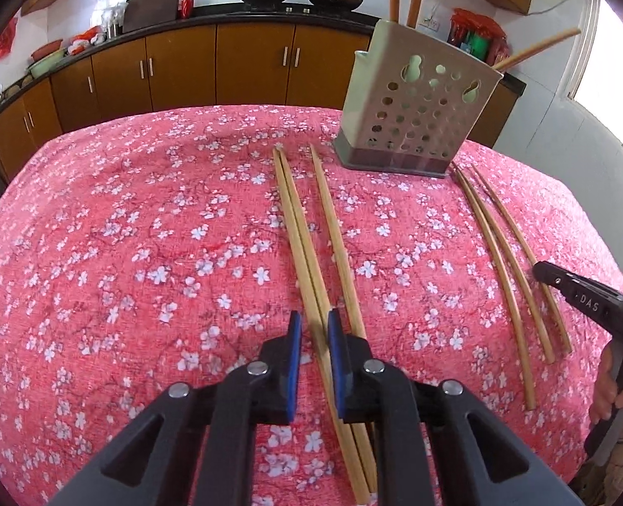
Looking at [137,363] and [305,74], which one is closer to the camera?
[137,363]

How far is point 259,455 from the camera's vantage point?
0.09 m

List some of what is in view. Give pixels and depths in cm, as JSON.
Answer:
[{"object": "grey perforated utensil holder", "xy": [416, 105], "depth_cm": 17.9}]

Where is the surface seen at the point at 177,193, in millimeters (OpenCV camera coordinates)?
(-104, -47, 177)

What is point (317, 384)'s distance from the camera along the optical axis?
0.11 metres

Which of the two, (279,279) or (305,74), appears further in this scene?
(305,74)

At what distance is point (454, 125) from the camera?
19.8 centimetres

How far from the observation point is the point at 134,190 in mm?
173

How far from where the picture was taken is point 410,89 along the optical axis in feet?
0.54

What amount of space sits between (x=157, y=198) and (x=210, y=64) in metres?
1.24

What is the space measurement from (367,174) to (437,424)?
213mm

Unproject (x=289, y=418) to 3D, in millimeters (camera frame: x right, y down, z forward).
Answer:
(-6, 47, 63)

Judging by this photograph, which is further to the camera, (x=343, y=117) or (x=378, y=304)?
(x=343, y=117)

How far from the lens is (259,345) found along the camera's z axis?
122 mm

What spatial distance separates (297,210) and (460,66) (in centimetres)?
18.5

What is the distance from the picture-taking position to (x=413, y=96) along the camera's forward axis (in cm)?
17.1

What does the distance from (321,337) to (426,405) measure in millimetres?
71

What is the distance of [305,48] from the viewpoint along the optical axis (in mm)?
957
